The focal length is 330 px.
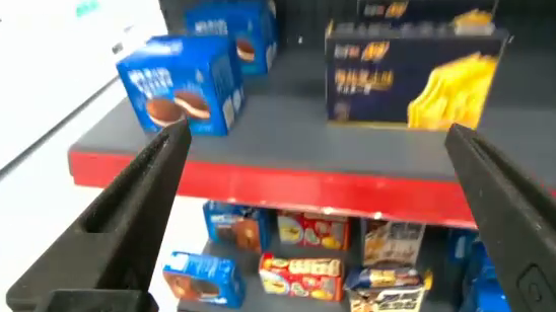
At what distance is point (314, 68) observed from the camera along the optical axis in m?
0.49

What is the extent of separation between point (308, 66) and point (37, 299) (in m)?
0.47

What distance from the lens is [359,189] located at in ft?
1.03

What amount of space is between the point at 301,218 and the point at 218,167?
1.157ft

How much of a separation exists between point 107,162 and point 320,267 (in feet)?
1.28

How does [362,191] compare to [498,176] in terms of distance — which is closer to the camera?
[498,176]

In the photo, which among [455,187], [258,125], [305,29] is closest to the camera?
[455,187]

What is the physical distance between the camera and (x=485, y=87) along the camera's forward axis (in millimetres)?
306

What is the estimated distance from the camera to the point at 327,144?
346 millimetres

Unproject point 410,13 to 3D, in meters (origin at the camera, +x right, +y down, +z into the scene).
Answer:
(0.163, -0.175, 0.395)

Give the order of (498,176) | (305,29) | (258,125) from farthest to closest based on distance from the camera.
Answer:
(305,29)
(258,125)
(498,176)

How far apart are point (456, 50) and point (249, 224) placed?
0.50 m

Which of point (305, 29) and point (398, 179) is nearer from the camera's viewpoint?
point (398, 179)

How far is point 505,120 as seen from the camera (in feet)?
1.14

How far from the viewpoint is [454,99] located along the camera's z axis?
32.1 cm

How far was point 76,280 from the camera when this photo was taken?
0.07 m

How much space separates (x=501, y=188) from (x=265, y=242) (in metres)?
0.64

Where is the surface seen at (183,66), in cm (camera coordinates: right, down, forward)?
(-9.4, -9.0, 33.3)

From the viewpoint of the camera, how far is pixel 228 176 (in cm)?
34.8

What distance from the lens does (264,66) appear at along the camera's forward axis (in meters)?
0.48

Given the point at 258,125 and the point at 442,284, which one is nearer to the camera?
the point at 258,125

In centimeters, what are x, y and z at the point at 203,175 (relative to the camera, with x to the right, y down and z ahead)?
(-7.8, 2.1, 35.7)

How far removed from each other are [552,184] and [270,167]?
25.2 centimetres
